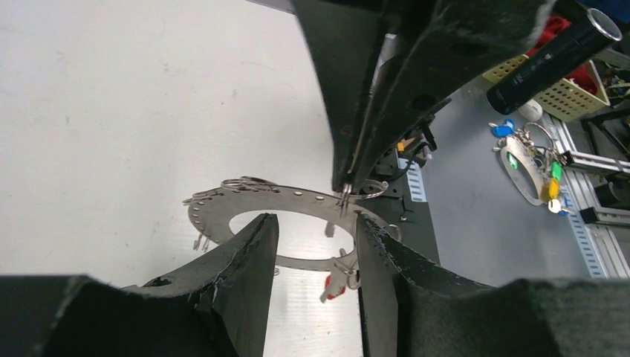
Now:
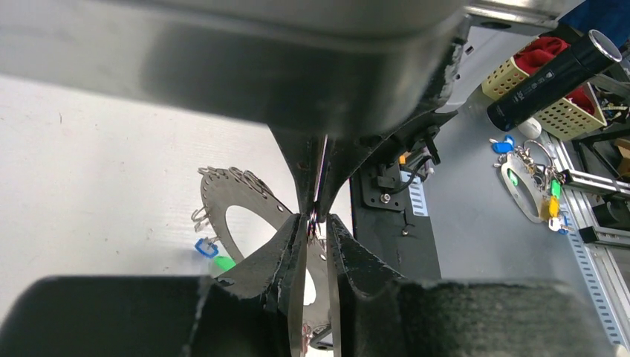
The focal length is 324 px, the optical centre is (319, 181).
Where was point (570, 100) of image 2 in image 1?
[571, 80]
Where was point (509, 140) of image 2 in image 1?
[509, 123]
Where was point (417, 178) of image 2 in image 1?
[415, 165]
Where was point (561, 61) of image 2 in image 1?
[560, 42]
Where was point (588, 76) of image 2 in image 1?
[587, 56]
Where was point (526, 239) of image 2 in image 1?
[525, 222]
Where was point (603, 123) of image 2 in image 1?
[606, 103]
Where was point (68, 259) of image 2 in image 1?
[82, 252]
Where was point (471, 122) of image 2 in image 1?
[470, 106]
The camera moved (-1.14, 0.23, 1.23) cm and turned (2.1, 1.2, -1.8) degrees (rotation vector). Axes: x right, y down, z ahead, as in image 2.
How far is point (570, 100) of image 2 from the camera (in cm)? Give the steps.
Same point in image 1: (571, 80)
Lens distortion: small
Without the rotation = (571, 80) rotated by (-2.1, -1.2, 1.8) degrees = (561, 102)
Shift in x = 561 - 570 = -9 px, too small to triangulate
Depth by eye ~ 70.0 cm
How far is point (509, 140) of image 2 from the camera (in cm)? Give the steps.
Same point in image 1: (509, 123)
Lens distortion: small
Without the rotation = (509, 123) rotated by (-2.1, -1.2, 1.8) degrees = (500, 142)
Shift in x = 500 - 509 = -9 px, too small to triangulate
Depth by eye ~ 65.5 cm
